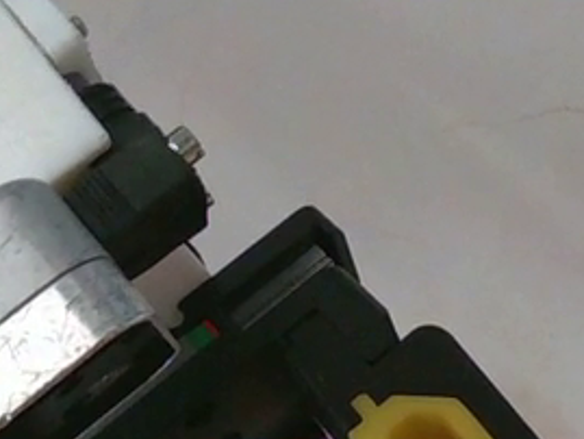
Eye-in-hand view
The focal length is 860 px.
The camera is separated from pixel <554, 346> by 391 mm.
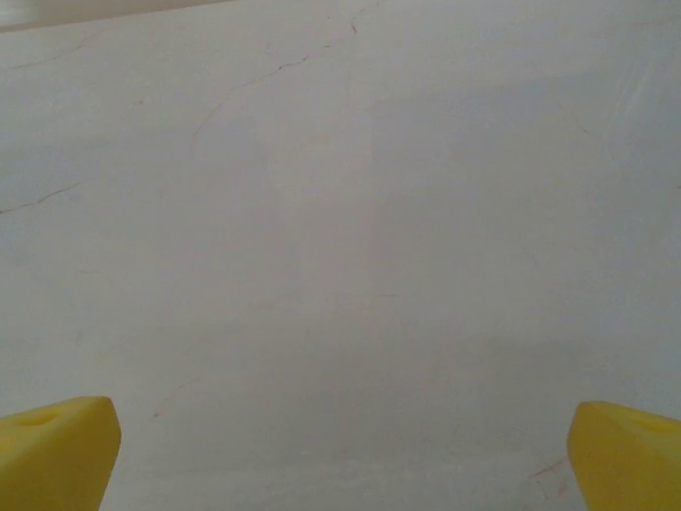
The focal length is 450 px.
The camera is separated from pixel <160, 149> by 255 mm.
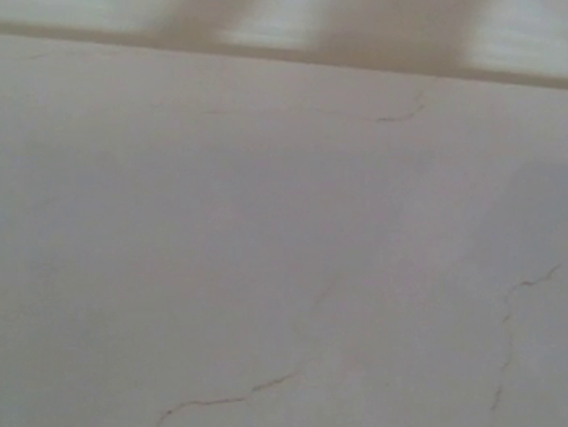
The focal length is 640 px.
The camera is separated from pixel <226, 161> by 431 mm.
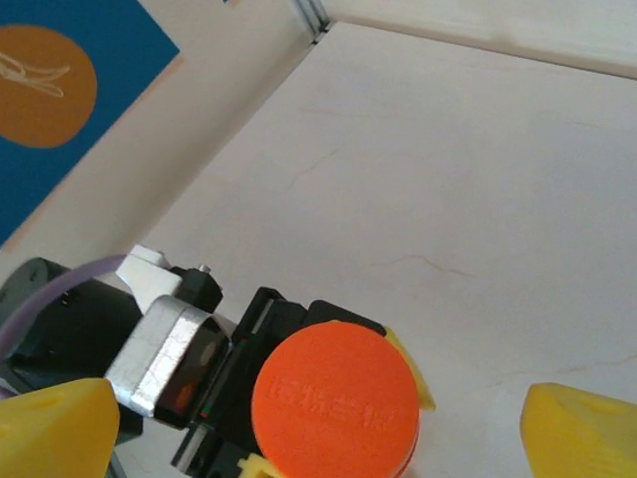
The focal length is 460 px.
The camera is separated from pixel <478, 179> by 514 mm.
